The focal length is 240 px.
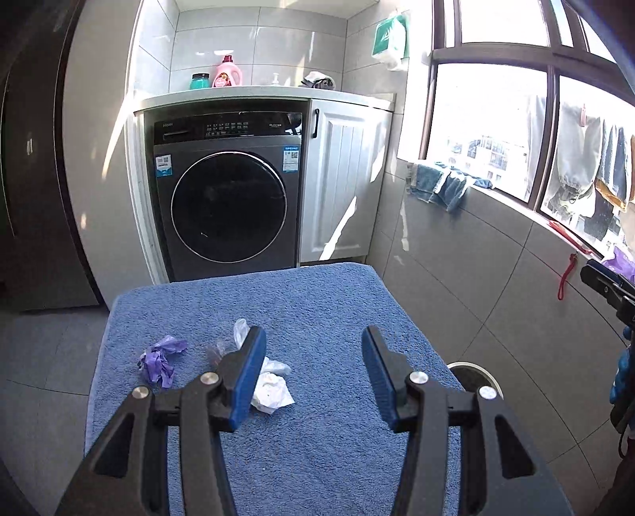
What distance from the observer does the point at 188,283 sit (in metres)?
0.469

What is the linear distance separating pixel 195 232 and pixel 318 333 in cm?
75.4

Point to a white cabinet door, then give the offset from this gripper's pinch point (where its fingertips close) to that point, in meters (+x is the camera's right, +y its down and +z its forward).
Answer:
[341,178], offset (0.124, -0.439, 0.916)

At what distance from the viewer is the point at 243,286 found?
18.89 inches

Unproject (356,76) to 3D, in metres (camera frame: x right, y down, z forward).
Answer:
(0.256, -1.141, 1.108)

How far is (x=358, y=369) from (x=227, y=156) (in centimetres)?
82.1

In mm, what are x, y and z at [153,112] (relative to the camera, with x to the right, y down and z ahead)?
(-604, -583, 628)

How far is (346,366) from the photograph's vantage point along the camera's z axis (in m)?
0.346

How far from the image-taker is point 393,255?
1.135 metres

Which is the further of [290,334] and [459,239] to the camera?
[459,239]

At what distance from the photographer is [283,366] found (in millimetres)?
313

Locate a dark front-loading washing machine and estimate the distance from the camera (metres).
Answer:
[228, 198], 0.882 metres

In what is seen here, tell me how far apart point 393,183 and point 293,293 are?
32.96 inches

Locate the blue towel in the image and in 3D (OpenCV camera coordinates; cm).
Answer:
(317, 301), at (0.7, 6.5, 46.4)

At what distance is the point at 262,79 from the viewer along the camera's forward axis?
113.2 centimetres

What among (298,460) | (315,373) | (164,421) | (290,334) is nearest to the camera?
(164,421)

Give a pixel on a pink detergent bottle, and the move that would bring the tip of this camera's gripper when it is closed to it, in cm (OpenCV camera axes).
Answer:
[228, 73], offset (-48.2, -112.5, 84.8)

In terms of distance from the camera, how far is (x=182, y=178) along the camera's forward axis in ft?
2.550

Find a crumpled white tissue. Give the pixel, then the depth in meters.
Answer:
(273, 391), 0.276 meters

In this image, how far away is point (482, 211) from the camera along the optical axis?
0.626 meters

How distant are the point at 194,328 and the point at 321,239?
89.0 centimetres

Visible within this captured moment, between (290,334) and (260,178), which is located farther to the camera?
(260,178)
